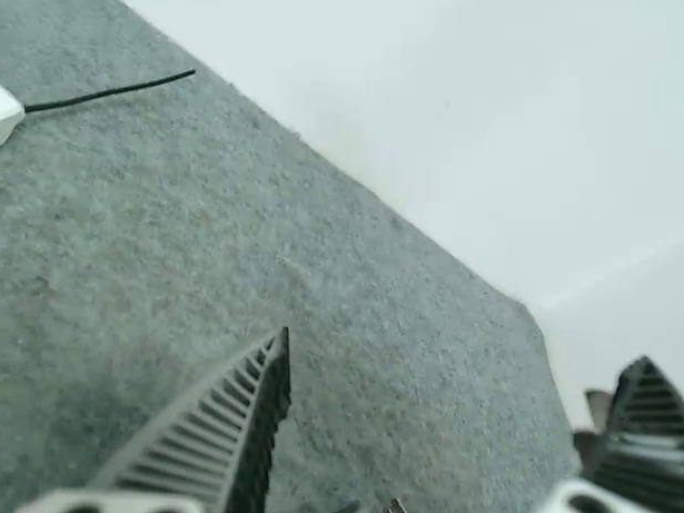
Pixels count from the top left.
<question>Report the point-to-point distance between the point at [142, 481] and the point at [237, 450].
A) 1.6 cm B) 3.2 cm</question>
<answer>A</answer>
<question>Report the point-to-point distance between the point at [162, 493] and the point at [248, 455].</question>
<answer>1.6 cm</answer>
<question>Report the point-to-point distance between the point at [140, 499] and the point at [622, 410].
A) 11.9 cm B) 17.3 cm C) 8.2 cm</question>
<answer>C</answer>
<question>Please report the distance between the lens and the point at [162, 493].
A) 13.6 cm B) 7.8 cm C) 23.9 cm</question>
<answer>B</answer>
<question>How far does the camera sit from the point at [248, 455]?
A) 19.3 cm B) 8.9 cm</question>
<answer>B</answer>
